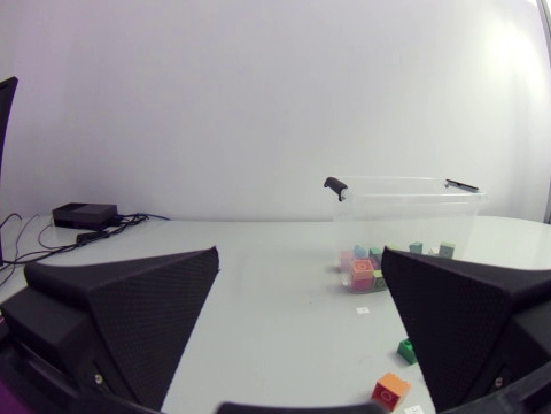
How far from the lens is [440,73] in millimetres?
683

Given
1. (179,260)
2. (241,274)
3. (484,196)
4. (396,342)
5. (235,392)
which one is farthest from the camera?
(241,274)

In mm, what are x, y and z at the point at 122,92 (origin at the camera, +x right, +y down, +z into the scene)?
(-522, -365, 700)

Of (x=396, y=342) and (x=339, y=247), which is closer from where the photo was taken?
(x=396, y=342)

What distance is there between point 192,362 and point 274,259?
1.042 ft

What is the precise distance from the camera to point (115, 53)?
2.164ft

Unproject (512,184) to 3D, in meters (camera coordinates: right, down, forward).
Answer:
(1.048, -0.077, 0.798)

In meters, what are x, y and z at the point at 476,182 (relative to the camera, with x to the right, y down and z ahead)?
(0.787, -0.083, 0.796)

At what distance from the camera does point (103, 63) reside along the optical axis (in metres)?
0.667

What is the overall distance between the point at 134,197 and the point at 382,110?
862 mm

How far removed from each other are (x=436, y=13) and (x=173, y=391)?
120.5cm

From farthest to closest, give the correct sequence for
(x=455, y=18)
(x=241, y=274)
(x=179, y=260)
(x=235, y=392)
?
(x=455, y=18), (x=241, y=274), (x=235, y=392), (x=179, y=260)

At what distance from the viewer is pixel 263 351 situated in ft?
0.968

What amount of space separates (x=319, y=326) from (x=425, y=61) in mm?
862

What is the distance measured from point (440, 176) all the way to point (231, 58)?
31.82 inches

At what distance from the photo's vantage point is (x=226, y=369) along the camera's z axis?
26.1cm

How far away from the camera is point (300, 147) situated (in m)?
0.760

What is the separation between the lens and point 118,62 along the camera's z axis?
67.0 cm

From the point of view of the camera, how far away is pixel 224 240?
2.139 ft

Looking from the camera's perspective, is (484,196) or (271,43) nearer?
(484,196)

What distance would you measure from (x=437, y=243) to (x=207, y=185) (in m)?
0.648

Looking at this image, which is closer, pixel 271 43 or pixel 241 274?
pixel 241 274

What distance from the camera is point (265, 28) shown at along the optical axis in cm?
65.6
